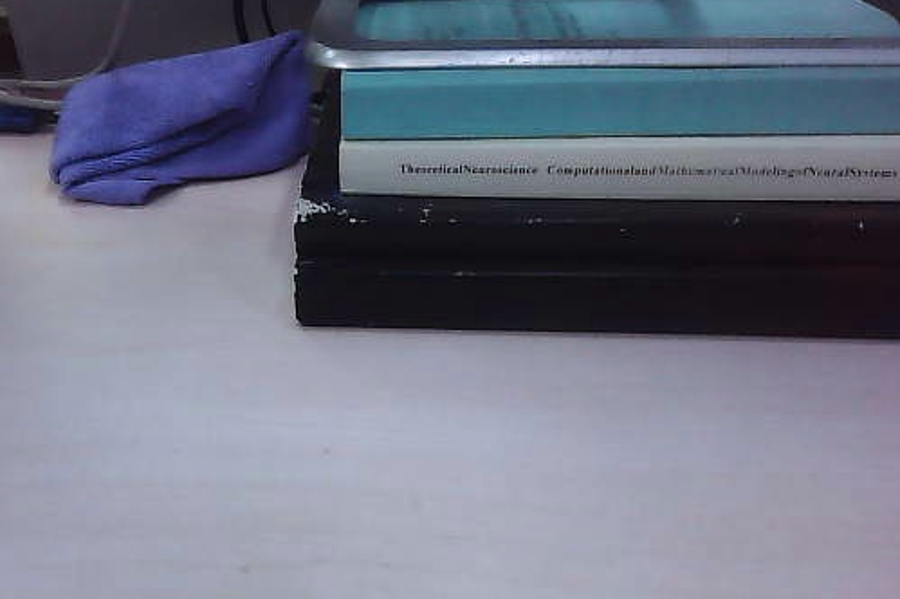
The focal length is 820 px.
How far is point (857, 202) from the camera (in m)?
0.342
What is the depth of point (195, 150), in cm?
49.6
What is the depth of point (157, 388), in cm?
33.7
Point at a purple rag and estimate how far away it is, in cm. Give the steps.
Location: (220, 112)
Endpoints: (52, 152), (306, 98)
Apparent span = √((306 - 52)² + (152 - 98)²) = 260 px
Real span ≈ 15.5 cm
Distance from the camera = focal length × real span / apparent span = 820 × 15.5 / 260 = 48.9 cm
